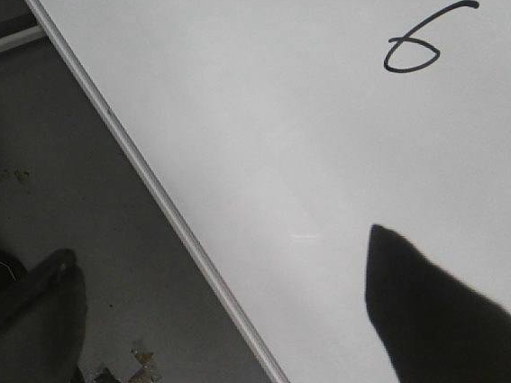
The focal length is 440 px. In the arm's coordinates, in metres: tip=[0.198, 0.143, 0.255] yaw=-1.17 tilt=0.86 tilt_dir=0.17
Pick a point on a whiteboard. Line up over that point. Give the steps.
Whiteboard: pixel (229, 65)
Spot straight below the gripper: (118, 372)
Gap right in the image ≈ 0.051 m
Gap up in the image ≈ 0.221 m
Image right, in the arm's axes = (cos(yaw), sin(yaw)) = (cos(-1.17), sin(-1.17)) = (0.390, -0.921)
Image up, in the arm's axes = (-sin(yaw), cos(yaw)) = (0.921, 0.390)
Move = gap right · image right + gap up · image up = 0.051 · (0.390, -0.921) + 0.221 · (0.921, 0.390) = (0.223, 0.039) m
Target = tip + move = (0.198, 0.143) + (0.223, 0.039) = (0.421, 0.182) m
Length of the move = √(0.223² + 0.039²) = 0.226 m
Lined up before the move (within 0.02 m)? 0.226 ≥ 0.02, so no
